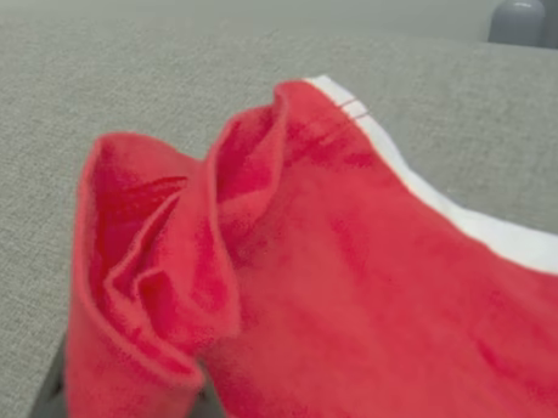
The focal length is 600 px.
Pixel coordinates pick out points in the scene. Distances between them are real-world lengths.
How far is it from the spot at pixel (x=180, y=82) over to the spot at pixel (x=63, y=124)?
Answer: Roughly 6 cm.
At what distance from the camera does the spot at pixel (x=479, y=241) appear?
Answer: Depth: 20 cm.
Identify the one closer to the camera: the spot at pixel (x=63, y=124) or the spot at pixel (x=390, y=221).
Answer: The spot at pixel (x=390, y=221) is closest.
